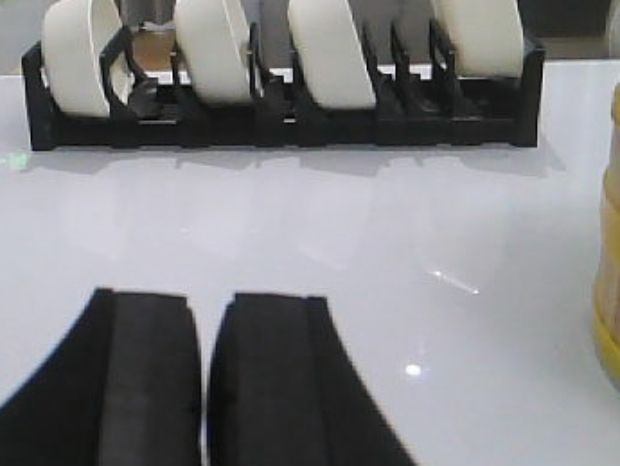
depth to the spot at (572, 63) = 0.91 meters.
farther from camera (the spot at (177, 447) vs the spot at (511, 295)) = The spot at (511, 295).
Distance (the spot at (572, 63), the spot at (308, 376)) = 0.88 meters.
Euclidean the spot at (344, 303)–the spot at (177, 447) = 0.41 meters.
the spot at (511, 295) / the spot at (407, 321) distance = 0.07 meters.
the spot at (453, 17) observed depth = 0.68 meters.
